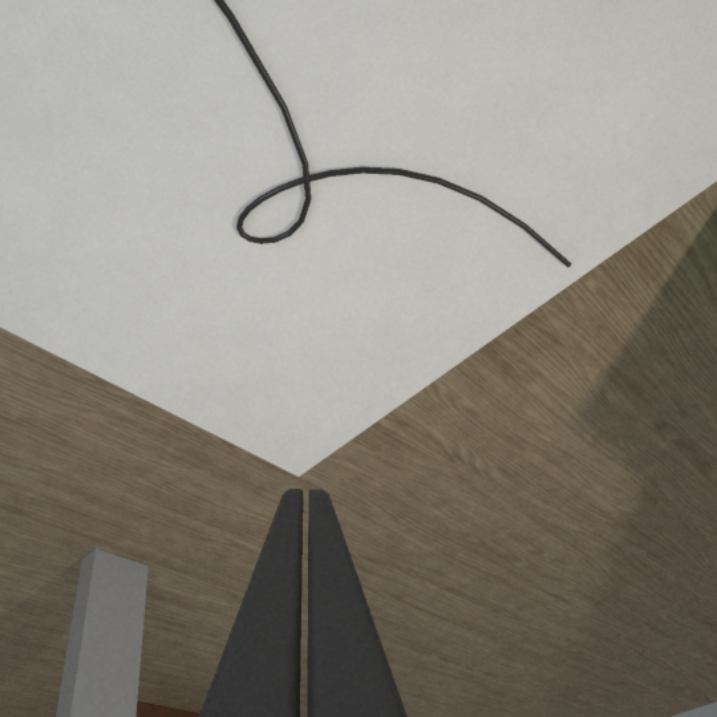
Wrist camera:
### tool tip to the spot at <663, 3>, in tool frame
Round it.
right 0.15 m, then up 0.06 m, then forward 0.23 m

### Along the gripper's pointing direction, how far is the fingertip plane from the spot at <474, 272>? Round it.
0.26 m

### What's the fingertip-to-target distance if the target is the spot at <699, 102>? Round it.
0.31 m

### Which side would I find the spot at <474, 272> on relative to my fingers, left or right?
right

